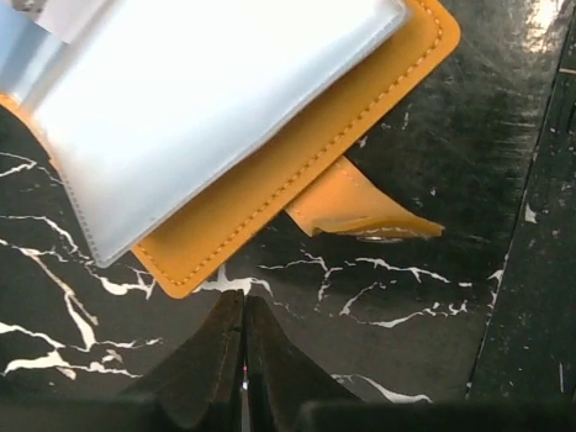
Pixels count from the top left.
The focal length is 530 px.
The spot at pixel column 14, row 130 is how far from the camera in centimetres? Reply in plain English. The spot at pixel column 14, row 130 appears at a camera distance of 16.3 cm.
what's the real distance the spot at pixel column 139, row 47 to the spot at pixel column 26, row 119
(Unit: centimetres) Reply in plain English. distance from the spot at pixel column 139, row 47 to the spot at pixel column 26, row 119 is roughly 4.4 cm
Is the separation between the spot at pixel column 252, row 128 and the camera under 20 cm? yes
is the spot at pixel column 67, row 194 more distant from the lens than the spot at pixel column 139, row 47 yes
